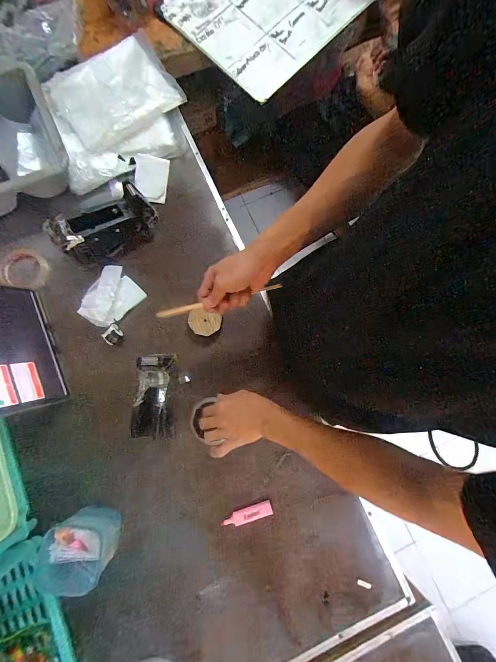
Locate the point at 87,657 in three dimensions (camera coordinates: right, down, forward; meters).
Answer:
(-0.278, 0.566, 0.510)

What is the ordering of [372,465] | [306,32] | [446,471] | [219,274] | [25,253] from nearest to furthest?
[446,471]
[372,465]
[219,274]
[25,253]
[306,32]

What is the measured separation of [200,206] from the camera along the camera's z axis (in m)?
0.681

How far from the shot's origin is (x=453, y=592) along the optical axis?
1.352 meters

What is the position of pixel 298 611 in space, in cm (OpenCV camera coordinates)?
(9.6, 52.8, 55.3)

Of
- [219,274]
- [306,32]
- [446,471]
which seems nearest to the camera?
[446,471]

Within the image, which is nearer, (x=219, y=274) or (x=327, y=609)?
(x=219, y=274)

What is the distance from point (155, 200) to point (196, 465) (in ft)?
1.923

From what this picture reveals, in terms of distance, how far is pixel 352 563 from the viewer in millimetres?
578

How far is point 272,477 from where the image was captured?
594mm

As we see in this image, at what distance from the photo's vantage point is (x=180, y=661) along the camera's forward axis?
533mm

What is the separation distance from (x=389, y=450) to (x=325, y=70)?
956 mm

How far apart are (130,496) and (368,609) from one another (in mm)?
501

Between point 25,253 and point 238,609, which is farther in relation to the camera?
point 25,253

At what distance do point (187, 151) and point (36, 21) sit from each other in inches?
16.63

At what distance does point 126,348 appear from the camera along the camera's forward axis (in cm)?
65.3

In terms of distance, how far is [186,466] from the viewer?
59.3cm

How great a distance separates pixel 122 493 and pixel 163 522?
9.8cm

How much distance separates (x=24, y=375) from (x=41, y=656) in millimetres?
488

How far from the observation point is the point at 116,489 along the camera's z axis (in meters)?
0.560

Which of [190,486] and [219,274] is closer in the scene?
[219,274]

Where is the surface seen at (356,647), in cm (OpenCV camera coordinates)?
(20.1, 58.8, 54.6)

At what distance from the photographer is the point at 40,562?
0.484 meters
